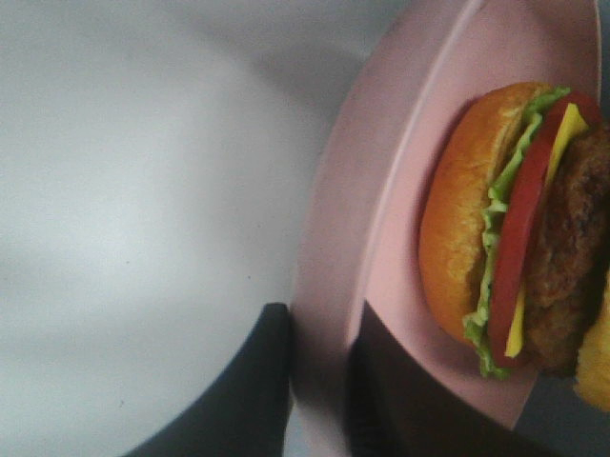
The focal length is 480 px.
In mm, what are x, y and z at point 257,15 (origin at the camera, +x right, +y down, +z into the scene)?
(-20, -84, 206)

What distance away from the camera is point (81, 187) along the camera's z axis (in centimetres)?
16.7

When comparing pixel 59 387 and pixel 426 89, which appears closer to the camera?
pixel 426 89

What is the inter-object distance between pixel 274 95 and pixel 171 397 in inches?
5.49

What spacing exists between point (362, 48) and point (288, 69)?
52 millimetres

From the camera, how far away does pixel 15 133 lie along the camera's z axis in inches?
6.00

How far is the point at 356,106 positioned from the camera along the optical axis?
9.4 cm

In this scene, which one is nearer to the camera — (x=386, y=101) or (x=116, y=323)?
(x=386, y=101)

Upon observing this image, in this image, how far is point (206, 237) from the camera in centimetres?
20.3

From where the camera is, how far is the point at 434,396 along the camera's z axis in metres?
0.07

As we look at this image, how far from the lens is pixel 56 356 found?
0.554 ft

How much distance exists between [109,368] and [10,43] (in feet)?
0.39

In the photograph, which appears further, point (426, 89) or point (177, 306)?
point (177, 306)

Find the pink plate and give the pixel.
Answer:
(400, 190)

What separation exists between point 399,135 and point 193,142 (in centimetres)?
12.9

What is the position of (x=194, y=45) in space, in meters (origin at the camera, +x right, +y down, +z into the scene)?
(-0.044, -0.066, 0.189)

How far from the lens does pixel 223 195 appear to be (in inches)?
8.14

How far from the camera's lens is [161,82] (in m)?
0.18
